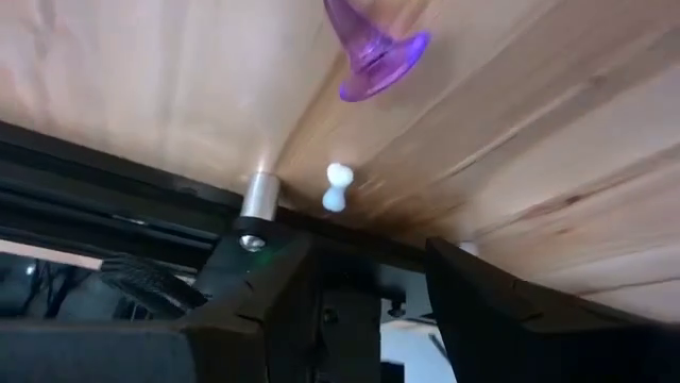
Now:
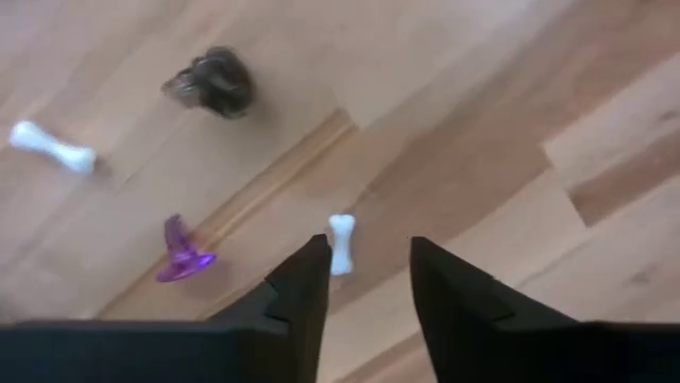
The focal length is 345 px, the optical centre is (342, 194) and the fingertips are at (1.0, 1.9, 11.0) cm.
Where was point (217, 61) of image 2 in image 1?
out of view
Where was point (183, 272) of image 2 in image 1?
[384, 80]
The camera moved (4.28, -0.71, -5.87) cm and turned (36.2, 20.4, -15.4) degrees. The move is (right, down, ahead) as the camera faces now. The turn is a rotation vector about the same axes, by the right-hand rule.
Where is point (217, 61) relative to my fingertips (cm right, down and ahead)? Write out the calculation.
In image 1: out of view, so can't triangulate
Depth by eye ≈ 10.5 cm
Right of the camera = (x − centre x) × depth ÷ focal length = (217 − 342) × 10.5 ÷ 345 = -3.8 cm
Down from the camera = (y − centre y) × depth ÷ focal length = (61 − 194) × 10.5 ÷ 345 = -4.0 cm
Offset = (right, down, depth) − fingertips = (-3.8, -4.0, 10.5) − (1.0, 1.9, 11.0) = (-4.8, -5.9, -0.5) cm
Is that point where the fingertips would close? no
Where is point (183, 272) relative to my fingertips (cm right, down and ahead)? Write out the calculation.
In image 1: (384, 80)
Lens distortion: small
Corrected for the turn = (384, 80) rotated by (-36.2, -20.4, 15.4) degrees = (255, 303)
Shift in x = 255 − 183 = 72 px
Pixels from centre = 255 − 342 = -87 px
Depth = (focal length × move right − pixels from centre × move ahead) ÷ shift = (345 × 4.28 − (-87) × (-5.87)) ÷ 72 = (1476.6 − 510.69) ÷ 72 = 965.91 ÷ 72 = 13.4 cm
Right of the camera = (x − centre x) × depth ÷ focal length = (183 − 342) × 13.4 ÷ 345 = -6.2 cm
Down from the camera = (y − centre y) × depth ÷ focal length = (272 − 194) × 13.4 ÷ 345 = 3.0 cm
Offset = (right, down, depth) − fingertips = (-6.2, 3.0, 13.4) − (1.0, 1.9, 11.0) = (-7.2, 1.1, 2.4) cm
Is that point where the fingertips would close? no
